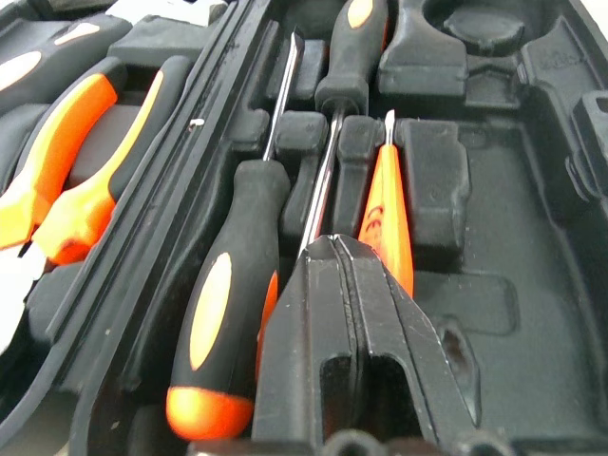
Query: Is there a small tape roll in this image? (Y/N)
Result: N
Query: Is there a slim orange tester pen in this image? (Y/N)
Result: Y
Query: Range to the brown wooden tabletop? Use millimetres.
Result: Not visible
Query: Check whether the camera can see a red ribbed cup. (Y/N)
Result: N
